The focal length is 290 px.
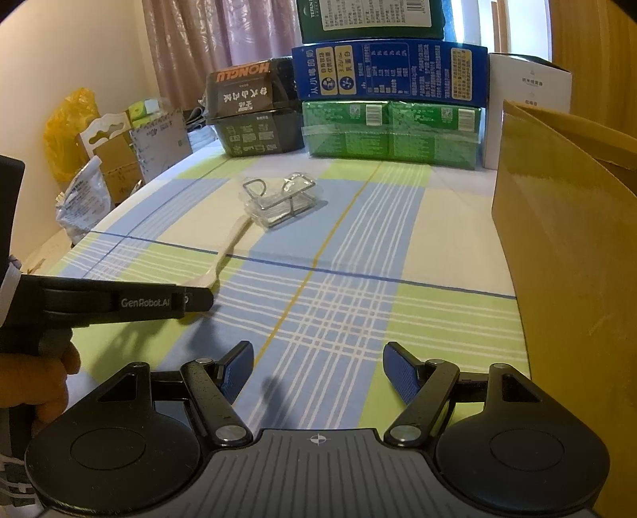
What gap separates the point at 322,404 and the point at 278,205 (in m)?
0.224

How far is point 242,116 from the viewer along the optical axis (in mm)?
437

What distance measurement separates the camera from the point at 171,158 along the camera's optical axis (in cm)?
114.3

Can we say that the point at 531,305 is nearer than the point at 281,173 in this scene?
Yes

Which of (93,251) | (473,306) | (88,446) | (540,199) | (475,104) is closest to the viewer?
(88,446)

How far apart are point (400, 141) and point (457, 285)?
10.14 inches

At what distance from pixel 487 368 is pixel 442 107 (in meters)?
0.337

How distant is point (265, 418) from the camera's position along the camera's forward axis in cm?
15.6

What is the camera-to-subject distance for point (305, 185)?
0.323 m

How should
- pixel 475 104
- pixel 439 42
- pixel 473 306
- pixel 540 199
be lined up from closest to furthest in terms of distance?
pixel 540 199 → pixel 473 306 → pixel 439 42 → pixel 475 104

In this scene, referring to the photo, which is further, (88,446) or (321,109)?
(321,109)

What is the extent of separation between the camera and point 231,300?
236mm

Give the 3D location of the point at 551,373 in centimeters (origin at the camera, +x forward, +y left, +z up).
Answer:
(11.7, -12.5, -5.2)

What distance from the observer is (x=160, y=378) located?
0.268 ft

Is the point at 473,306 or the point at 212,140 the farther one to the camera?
the point at 212,140

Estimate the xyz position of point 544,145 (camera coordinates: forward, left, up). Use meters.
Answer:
(0.130, -0.139, 0.080)

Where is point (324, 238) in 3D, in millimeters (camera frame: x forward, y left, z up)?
(285, -7, 35)

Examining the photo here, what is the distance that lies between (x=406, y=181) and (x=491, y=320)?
0.229 meters

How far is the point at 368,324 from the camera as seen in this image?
0.662ft

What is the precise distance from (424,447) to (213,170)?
1.729ft

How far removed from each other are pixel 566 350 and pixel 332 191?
30.9cm

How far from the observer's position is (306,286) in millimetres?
238

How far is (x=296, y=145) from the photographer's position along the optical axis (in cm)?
49.1
